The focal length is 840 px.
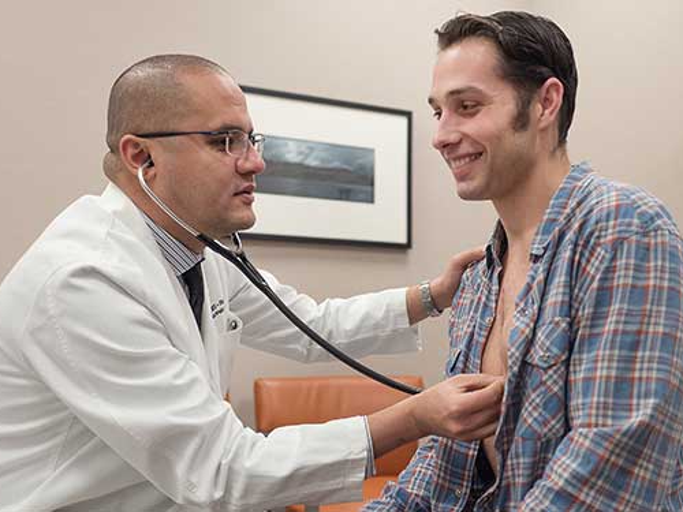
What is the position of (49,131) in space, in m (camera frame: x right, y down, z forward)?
(-0.88, -0.38, 2.49)

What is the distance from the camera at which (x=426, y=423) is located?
1184mm

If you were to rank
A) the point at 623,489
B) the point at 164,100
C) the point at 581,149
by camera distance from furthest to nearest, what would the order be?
the point at 581,149 > the point at 164,100 > the point at 623,489

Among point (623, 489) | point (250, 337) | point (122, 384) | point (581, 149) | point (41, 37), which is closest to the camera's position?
point (623, 489)

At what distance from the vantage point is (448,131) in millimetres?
1306

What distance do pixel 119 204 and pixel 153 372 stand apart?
0.36 meters

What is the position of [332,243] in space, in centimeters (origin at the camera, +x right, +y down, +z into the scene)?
(-3, -4, 293)

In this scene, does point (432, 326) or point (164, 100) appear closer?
point (164, 100)

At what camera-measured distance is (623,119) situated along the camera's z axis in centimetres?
300

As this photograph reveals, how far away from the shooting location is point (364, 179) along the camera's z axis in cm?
301

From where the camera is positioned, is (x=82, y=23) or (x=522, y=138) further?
(x=82, y=23)

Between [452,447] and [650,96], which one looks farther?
[650,96]

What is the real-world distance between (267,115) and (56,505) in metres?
1.78

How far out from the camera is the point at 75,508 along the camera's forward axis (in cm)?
130

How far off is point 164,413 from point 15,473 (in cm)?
30

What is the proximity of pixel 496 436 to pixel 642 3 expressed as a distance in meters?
2.29

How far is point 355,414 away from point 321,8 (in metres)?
1.43

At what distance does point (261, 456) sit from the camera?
1.22 meters

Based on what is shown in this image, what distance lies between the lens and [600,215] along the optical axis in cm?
110

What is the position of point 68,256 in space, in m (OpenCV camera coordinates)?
(-0.42, 0.00, 1.27)

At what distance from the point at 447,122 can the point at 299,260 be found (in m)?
1.60

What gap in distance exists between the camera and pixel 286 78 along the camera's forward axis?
288 cm

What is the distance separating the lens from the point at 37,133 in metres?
2.48
